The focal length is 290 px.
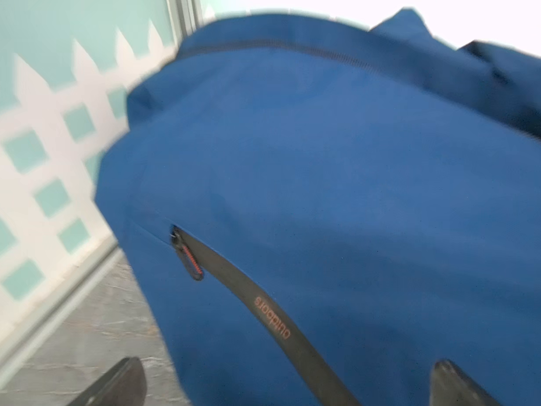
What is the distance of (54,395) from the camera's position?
0.650ft

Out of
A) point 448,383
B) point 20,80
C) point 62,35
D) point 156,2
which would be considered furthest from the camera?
point 156,2

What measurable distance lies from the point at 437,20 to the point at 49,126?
44.0 cm

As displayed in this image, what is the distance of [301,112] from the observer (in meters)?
0.176

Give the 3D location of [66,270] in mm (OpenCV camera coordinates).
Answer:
(-221, 69, 331)

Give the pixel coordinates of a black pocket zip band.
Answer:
(270, 314)

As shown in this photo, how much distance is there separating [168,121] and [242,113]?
53 millimetres

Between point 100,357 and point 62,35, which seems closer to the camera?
point 100,357

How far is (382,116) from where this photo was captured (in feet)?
0.523

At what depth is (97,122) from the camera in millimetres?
343

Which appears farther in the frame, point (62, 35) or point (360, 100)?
point (62, 35)

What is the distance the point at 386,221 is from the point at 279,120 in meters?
0.084

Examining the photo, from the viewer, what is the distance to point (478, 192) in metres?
0.134

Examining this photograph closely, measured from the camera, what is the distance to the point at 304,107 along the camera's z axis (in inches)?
6.93

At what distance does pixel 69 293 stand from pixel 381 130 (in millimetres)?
300

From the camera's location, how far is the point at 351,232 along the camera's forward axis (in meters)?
0.143

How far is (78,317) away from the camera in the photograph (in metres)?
0.243

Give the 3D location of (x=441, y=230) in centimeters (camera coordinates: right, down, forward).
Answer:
(7.9, 1.2, 13.1)
